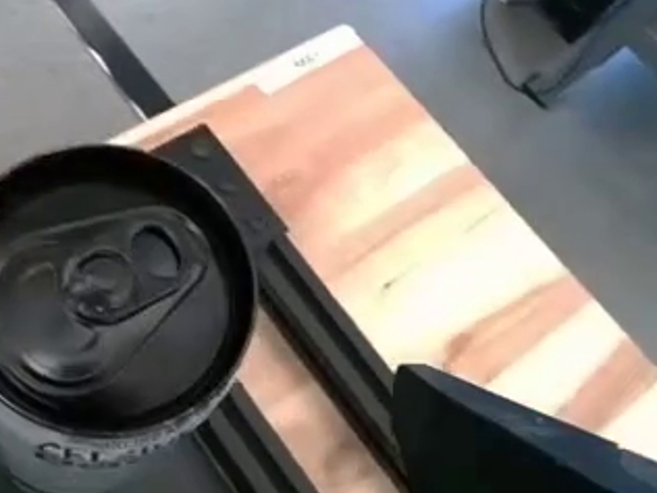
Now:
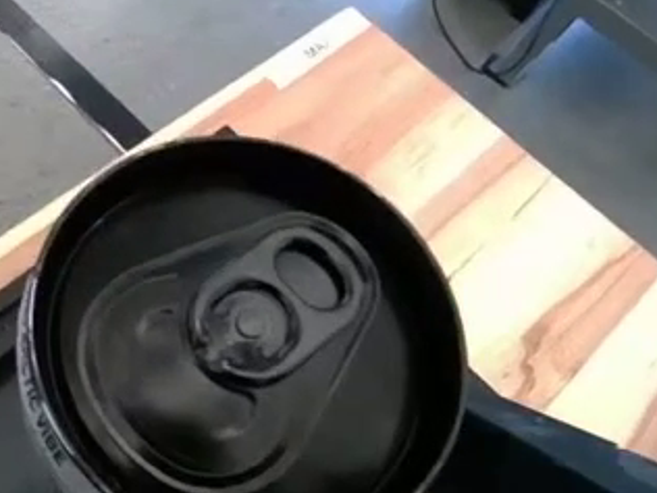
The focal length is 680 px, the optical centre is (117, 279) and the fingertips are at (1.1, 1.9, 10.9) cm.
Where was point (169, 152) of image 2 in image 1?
[72, 153]
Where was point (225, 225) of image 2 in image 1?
[106, 209]
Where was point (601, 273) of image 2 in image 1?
[530, 296]
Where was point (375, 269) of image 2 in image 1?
[210, 252]
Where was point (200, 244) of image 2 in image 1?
[83, 221]
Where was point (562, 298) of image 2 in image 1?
[490, 313]
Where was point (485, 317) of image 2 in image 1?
[416, 320]
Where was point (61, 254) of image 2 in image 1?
out of view
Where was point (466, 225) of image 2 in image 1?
[421, 234]
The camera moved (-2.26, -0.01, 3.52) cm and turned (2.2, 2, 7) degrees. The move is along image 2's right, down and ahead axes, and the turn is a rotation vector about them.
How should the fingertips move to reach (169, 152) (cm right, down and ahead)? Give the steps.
Match in image 1: (72, 153)
Lens distortion: small
Corrected for the turn = (72, 153) rotated by (-2.2, -2, -7) degrees = (35, 187)
Disparity in x = 35 - 169 = -134 px
Pixels from centre = 35 - 117 = -82 px
Depth = (focal length * move right - pixels from centre * move ahead) / disparity = (680 * (-2.26) - (-82) * 3.52) / (-134) = (-1536.8 - (-288.64)) / (-134) = -1248.16 / (-134) = 9.3 cm
Right of the camera = (x - centre x) * depth / focal length = (169 - 117) * 9.3 / 680 = 0.7 cm
Down from the camera = (y - centre y) * depth / focal length = (152 - 279) * 9.3 / 680 = -1.7 cm
Offset = (right, down, depth) - fingertips = (0.7, -1.7, 9.3) - (1.1, 1.9, 10.9) = (-0.4, -3.6, -1.6) cm
Between the fingers? no
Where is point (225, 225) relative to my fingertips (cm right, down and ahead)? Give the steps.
Match in image 1: (106, 209)
Lens distortion: small
Corrected for the turn = (106, 209) rotated by (-2.2, -2, -7) degrees = (76, 238)
Disparity in x = 76 - 225 = -149 px
Pixels from centre = 76 - 117 = -41 px
Depth = (focal length * move right - pixels from centre * move ahead) / disparity = (680 * (-2.26) - (-41) * 3.52) / (-149) = (-1536.8 - (-144.32)) / (-149) = -1392.48 / (-149) = 9.3 cm
Right of the camera = (x - centre x) * depth / focal length = (225 - 117) * 9.3 / 680 = 1.5 cm
Down from the camera = (y - centre y) * depth / focal length = (225 - 279) * 9.3 / 680 = -0.7 cm
Offset = (right, down, depth) - fingertips = (1.5, -0.7, 9.3) - (1.1, 1.9, 10.9) = (0.4, -2.6, -1.6) cm
Between the fingers? no
